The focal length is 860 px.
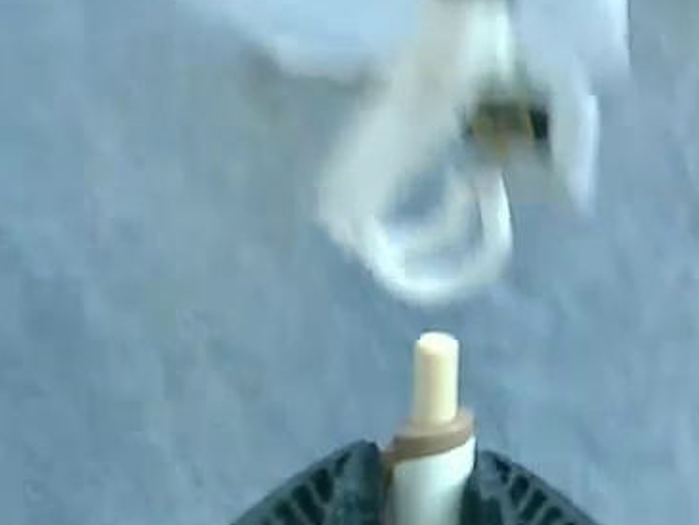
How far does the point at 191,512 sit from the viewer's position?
0.254 metres

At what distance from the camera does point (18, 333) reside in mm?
292

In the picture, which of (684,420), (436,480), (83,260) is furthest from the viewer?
(83,260)

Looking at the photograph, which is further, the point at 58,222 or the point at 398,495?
the point at 58,222

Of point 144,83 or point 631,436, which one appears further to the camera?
point 144,83

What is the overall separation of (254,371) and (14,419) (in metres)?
0.076

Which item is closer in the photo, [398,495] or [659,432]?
[398,495]

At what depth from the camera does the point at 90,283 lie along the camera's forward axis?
0.293 meters

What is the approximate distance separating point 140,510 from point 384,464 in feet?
0.495

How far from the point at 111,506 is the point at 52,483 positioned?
0.021 m

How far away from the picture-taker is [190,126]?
30.8 cm

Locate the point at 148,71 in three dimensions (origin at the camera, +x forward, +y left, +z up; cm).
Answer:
(32.1, 7.0, 6.7)

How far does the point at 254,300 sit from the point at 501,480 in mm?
161

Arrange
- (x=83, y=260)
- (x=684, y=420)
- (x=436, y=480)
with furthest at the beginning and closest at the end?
1. (x=83, y=260)
2. (x=684, y=420)
3. (x=436, y=480)

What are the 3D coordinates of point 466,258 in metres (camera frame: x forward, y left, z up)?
(0.261, -0.036, 0.001)

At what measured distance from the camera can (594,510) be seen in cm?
22.3

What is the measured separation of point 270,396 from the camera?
0.261m

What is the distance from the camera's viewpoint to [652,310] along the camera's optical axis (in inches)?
9.45

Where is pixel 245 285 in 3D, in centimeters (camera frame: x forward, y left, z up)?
(27.8, 3.2, -0.7)

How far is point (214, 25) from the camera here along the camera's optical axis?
322 millimetres

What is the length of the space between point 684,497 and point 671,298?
0.187ft

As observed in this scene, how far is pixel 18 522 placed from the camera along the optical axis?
0.266 m

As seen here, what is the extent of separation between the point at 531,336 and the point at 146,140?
0.494ft
